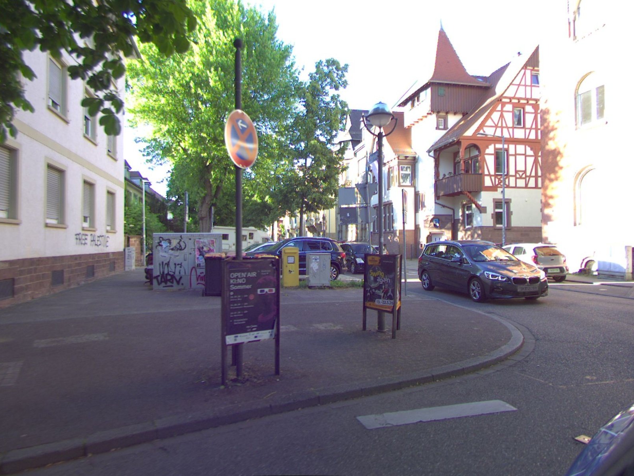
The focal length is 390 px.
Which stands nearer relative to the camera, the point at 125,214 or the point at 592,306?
the point at 592,306

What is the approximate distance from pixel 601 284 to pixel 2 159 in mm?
18034

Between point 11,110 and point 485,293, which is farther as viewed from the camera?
point 485,293

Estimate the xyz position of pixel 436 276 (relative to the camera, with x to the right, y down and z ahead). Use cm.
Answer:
(377, 118, 1266)

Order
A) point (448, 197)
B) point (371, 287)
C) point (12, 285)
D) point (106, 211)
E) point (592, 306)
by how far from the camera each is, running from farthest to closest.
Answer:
point (448, 197) > point (106, 211) > point (592, 306) > point (12, 285) > point (371, 287)

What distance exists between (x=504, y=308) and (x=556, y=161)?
1291 cm

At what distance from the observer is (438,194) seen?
32.8 metres

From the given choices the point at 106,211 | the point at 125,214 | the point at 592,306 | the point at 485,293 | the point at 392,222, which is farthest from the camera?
the point at 392,222

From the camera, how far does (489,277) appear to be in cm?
1060

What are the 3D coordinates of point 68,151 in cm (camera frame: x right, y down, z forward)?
(-745, -250, 1142)

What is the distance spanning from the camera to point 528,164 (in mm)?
30637

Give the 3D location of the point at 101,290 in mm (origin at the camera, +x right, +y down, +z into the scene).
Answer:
(-6107, 1428, 10875)

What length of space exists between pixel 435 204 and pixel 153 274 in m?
26.3

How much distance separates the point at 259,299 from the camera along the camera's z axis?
9493 mm

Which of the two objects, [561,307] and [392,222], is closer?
[561,307]

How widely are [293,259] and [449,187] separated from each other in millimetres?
22079

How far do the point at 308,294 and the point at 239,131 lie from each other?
734 centimetres

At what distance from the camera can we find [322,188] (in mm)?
23997

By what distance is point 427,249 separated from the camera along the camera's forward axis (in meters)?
13.8

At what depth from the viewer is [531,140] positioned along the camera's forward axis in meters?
30.6

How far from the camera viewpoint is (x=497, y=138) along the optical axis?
30.1 metres

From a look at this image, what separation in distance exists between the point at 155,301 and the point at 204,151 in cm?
1603

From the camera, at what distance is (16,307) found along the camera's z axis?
306 inches
